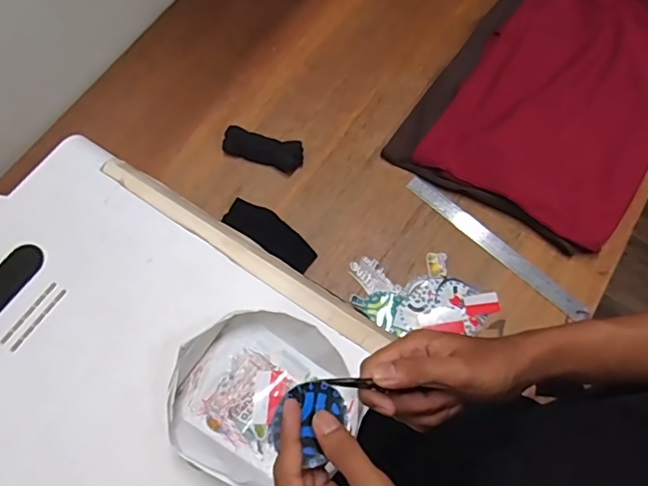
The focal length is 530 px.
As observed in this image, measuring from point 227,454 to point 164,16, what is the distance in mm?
822

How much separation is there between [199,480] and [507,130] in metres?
0.643

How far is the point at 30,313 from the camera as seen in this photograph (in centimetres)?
62.4

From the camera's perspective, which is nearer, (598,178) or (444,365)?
(444,365)

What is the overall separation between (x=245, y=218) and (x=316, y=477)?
50.8 cm

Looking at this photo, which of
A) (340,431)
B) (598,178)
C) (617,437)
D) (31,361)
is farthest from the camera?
(598,178)

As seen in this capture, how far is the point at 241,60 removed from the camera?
947 mm

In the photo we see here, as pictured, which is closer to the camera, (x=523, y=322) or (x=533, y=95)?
(x=523, y=322)

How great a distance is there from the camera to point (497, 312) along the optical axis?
760mm

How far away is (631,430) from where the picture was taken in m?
0.394

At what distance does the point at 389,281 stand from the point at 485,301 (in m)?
0.145

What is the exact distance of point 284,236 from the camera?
2.673ft

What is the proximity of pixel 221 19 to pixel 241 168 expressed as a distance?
30.9 cm

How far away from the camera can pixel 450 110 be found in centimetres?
84.6

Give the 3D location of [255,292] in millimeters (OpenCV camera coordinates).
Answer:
(-78, 58, 621)

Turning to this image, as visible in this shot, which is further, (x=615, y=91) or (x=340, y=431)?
(x=615, y=91)

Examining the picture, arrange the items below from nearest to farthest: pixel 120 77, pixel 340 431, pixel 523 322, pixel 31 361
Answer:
pixel 340 431
pixel 31 361
pixel 523 322
pixel 120 77

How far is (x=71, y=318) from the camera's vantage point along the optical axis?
2.036 ft

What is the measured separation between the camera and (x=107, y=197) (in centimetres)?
66.9

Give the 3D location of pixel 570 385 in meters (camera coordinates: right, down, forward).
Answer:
(0.199, 0.115, 0.413)

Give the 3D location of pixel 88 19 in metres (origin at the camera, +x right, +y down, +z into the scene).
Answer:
(-0.466, -0.444, 1.091)

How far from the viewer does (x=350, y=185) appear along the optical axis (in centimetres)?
83.4

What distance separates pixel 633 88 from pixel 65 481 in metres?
1.004
